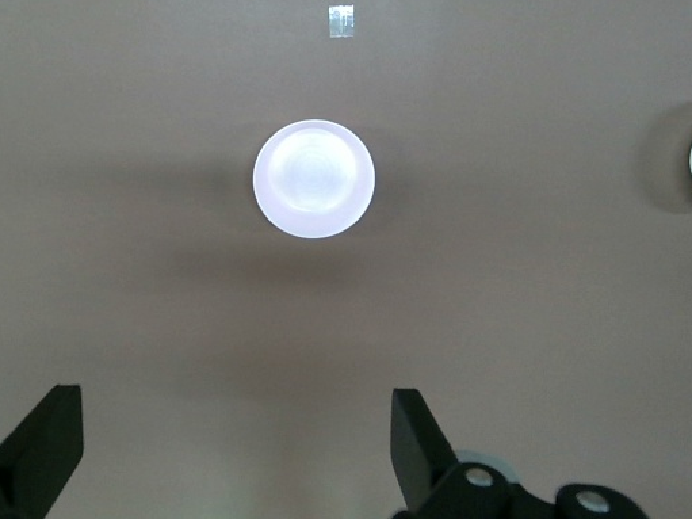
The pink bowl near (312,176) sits 0.556 m from the camera.
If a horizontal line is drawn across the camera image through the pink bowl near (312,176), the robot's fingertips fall below it.
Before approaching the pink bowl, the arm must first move 0.052 m right and 0.052 m up.
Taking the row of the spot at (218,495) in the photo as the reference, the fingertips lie above it.
